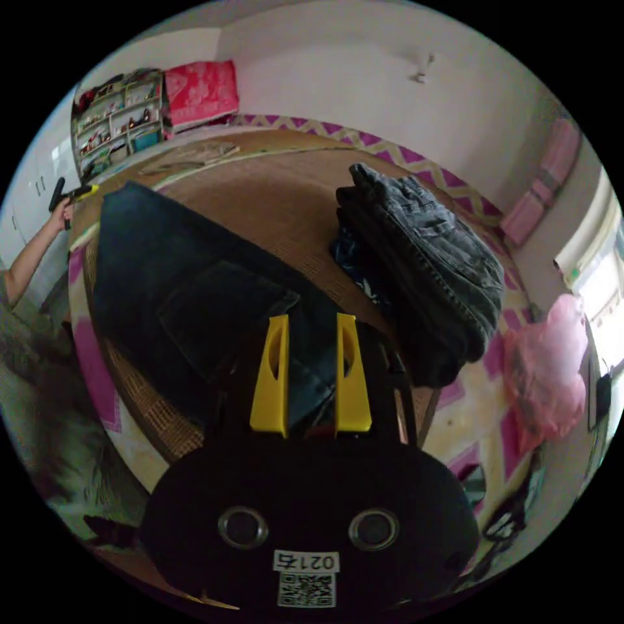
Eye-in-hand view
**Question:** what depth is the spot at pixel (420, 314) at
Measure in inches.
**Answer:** 9.8 inches

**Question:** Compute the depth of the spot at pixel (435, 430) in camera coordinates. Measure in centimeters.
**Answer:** 23.8 centimeters

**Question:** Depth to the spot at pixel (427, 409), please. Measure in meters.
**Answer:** 0.252 meters

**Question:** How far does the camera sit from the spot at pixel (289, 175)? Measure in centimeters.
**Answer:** 56.7 centimeters

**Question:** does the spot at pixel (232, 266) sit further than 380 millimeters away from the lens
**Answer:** no

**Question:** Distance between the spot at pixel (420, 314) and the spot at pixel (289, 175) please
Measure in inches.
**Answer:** 25.8 inches

